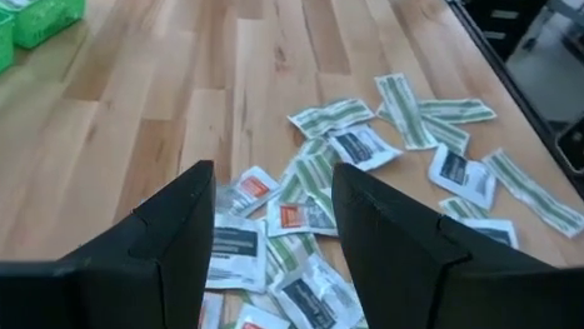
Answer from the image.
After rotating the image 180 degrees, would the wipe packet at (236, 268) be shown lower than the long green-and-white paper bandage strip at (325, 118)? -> No.
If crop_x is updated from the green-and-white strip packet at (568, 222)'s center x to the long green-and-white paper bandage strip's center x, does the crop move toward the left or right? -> Left.
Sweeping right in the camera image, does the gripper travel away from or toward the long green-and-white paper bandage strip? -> Toward.
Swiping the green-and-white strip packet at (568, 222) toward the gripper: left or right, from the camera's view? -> Left.
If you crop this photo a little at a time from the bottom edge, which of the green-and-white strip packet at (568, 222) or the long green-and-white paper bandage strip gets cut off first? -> The green-and-white strip packet.
